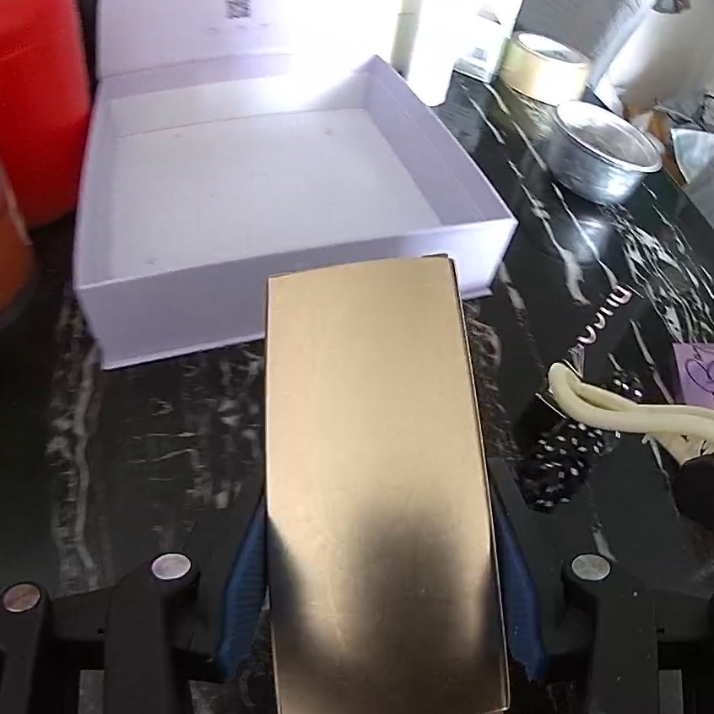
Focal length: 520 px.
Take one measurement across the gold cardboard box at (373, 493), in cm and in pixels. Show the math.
True size ≈ 4.3 cm
Opposite edges: (267, 503), (486, 484)
Size in pixels = √((486 − 267)² + (503 − 484)²) = 220 px
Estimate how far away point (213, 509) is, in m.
0.209
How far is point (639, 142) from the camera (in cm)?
38.7
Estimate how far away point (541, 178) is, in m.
0.403
